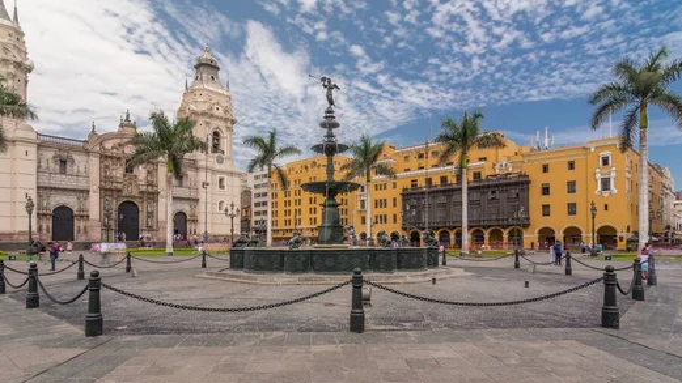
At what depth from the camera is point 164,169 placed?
181ft

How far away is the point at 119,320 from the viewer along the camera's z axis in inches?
302

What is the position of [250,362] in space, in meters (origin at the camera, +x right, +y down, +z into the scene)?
(-1.24, 2.34, 5.25)

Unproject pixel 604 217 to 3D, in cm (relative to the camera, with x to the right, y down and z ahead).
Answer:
(2955, 297, 4490)

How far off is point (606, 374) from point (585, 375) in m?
0.31

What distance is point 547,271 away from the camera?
64.3ft

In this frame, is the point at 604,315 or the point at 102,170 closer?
the point at 604,315

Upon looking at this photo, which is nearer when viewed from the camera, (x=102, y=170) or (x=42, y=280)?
(x=42, y=280)

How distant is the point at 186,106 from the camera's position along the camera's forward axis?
58827 millimetres

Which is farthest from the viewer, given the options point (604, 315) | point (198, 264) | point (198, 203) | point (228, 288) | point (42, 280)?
point (198, 203)

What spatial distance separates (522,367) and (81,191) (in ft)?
177

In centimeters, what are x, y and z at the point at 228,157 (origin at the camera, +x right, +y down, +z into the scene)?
(-1791, -537, 6168)

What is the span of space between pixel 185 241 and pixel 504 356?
53378 millimetres

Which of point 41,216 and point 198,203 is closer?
point 41,216

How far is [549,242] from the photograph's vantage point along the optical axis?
1965 inches

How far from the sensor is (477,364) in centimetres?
533

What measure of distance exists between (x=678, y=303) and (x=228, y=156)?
5863 centimetres

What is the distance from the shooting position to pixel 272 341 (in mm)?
6257

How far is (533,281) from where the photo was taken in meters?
14.8

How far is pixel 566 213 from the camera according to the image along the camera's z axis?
1870 inches

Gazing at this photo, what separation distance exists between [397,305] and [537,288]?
6071 mm

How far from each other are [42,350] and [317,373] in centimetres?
428

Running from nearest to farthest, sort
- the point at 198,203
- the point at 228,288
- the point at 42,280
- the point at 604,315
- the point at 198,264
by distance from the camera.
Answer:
the point at 604,315, the point at 228,288, the point at 42,280, the point at 198,264, the point at 198,203
